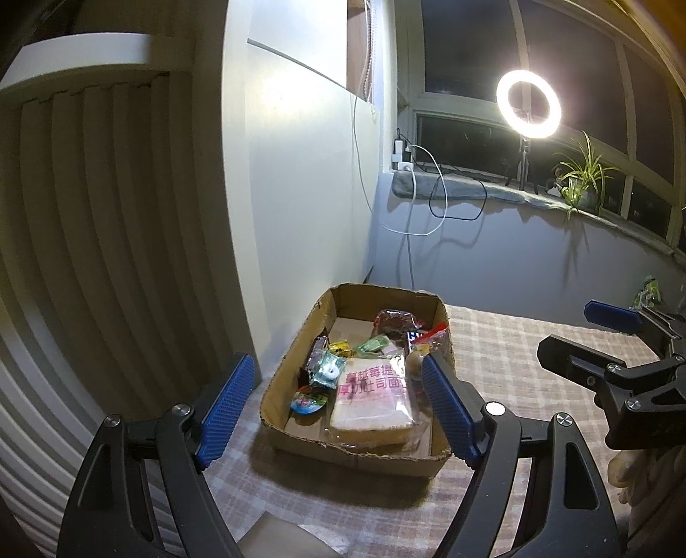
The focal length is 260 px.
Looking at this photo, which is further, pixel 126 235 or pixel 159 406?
pixel 159 406

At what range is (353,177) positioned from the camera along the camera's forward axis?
1.774 feet

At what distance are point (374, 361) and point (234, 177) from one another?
9.15 inches

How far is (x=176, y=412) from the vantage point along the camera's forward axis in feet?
0.22

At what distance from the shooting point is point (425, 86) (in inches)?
43.96

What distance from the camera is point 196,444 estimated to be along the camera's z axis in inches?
2.42

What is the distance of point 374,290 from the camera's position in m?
0.39

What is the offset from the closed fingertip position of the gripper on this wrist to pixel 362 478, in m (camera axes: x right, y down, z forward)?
(0.023, 0.143, 0.065)

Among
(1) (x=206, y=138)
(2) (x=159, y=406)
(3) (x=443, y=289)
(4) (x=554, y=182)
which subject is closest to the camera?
(1) (x=206, y=138)

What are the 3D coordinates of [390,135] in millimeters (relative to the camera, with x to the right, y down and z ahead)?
(179, -518, 795)

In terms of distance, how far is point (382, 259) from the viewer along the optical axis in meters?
0.90

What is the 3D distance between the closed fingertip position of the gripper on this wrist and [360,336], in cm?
24.7

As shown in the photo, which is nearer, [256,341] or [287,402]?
[287,402]

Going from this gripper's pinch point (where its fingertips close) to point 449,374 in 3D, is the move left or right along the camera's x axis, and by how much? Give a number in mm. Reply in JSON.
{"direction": "right", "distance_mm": 43}

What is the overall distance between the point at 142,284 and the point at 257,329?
0.15 meters

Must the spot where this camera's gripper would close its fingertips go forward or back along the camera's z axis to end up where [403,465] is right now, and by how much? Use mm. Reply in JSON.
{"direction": "forward", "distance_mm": 34}

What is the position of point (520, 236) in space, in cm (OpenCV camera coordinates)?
(57.5, -15.3, 68.2)

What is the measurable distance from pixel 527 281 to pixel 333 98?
79.9 centimetres

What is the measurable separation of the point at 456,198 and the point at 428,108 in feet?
2.84

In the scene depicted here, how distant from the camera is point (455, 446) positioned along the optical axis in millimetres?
70

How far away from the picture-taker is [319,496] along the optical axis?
17.8 cm

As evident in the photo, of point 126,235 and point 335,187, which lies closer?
point 126,235

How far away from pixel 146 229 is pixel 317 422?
28.8cm

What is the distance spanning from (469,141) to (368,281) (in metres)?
1.06

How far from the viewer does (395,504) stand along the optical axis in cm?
16.8

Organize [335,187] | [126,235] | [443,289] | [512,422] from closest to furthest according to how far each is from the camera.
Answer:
[512,422], [126,235], [335,187], [443,289]

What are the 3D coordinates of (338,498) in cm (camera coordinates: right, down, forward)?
(0.0, 18.8, 17.7)
